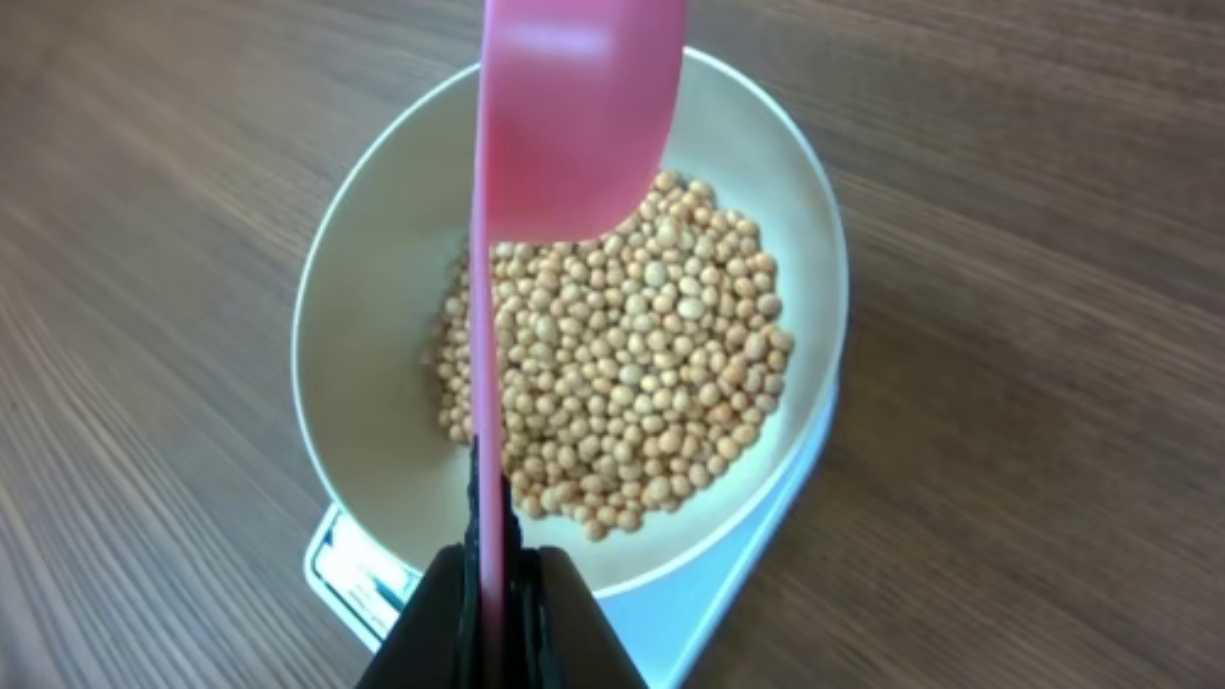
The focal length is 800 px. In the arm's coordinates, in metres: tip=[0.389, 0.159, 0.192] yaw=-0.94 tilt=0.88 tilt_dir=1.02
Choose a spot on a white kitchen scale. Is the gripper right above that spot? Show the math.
White kitchen scale: pixel (668, 614)
Going straight down, the gripper lands at: (752, 595)
Error right in the picture ≈ -0.024 m
Error up in the picture ≈ -0.006 m
Picture right, in the arm's axes = (cos(yaw), sin(yaw)) = (cos(-0.94), sin(-0.94)) = (0.590, -0.808)
Picture up, in the arm's axes = (-sin(yaw), cos(yaw)) = (0.808, 0.590)
Move = error right × picture right + error up × picture up = -0.024 × (0.590, -0.808) + (-0.006) × (0.808, 0.590) = (-0.019, 0.016) m
Target = tip + move = (0.389, 0.159) + (-0.019, 0.016) = (0.370, 0.175) m
Length of the move = √((-0.019)² + 0.016²) = 0.025 m
Lined up (within 0.02 m)? 0.025 ≥ 0.02, so no
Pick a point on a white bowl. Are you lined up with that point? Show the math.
White bowl: pixel (392, 465)
Going straight down, the gripper lands at: (752, 595)
Error right in the picture ≈ -0.101 m
Error up in the picture ≈ 0.039 m
Picture right, in the arm's axes = (cos(yaw), sin(yaw)) = (cos(-0.94), sin(-0.94)) = (0.590, -0.808)
Picture up, in the arm's axes = (-sin(yaw), cos(yaw)) = (0.808, 0.590)
Move = error right × picture right + error up × picture up = -0.101 × (0.590, -0.808) + 0.039 × (0.808, 0.590) = (-0.028, 0.105) m
Target = tip + move = (0.389, 0.159) + (-0.028, 0.105) = (0.361, 0.264) m
Length of the move = √((-0.028)² + 0.105²) = 0.109 m
Lined up (within 0.02 m)? 0.109 ≥ 0.02, so no
